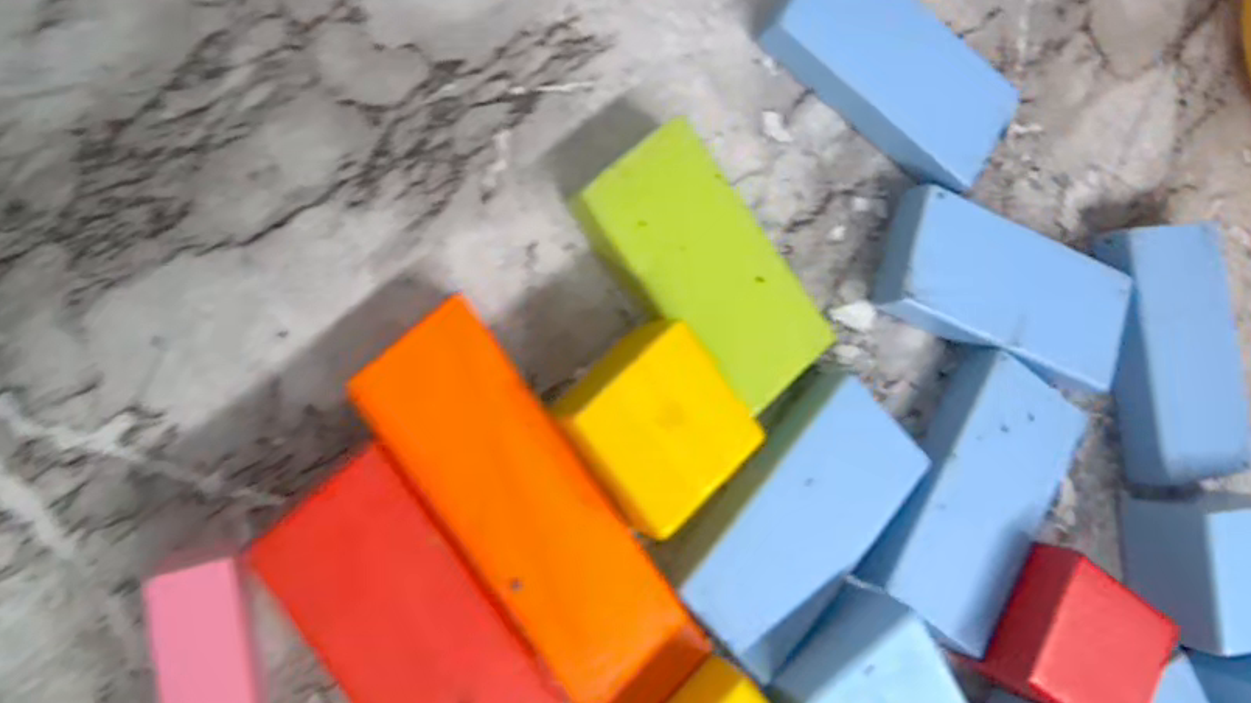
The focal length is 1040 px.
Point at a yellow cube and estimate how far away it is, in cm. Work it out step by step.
Location: (664, 433)
Endpoints: (609, 353), (710, 494)
Apparent span = sqrt((710 - 609)^2 + (494 - 353)^2) = 173 px
Physical span: about 3.3 cm
Distance = focal length * physical span / apparent span = 1040 * 3.3 / 173 = 19.8 cm
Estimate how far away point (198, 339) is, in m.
0.21
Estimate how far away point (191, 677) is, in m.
0.17
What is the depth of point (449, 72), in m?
0.23
